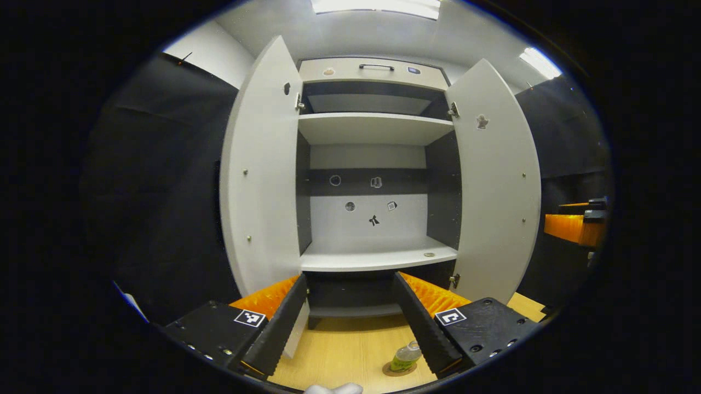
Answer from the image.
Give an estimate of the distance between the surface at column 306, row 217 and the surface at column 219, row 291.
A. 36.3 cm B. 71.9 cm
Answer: B
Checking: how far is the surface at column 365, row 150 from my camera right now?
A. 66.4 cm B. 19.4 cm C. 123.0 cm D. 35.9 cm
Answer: A
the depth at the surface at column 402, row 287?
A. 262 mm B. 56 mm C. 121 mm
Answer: C
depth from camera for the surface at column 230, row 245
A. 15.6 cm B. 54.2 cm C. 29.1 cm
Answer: A
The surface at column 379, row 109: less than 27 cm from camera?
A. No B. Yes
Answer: A
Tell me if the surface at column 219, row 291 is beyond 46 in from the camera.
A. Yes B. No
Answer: B
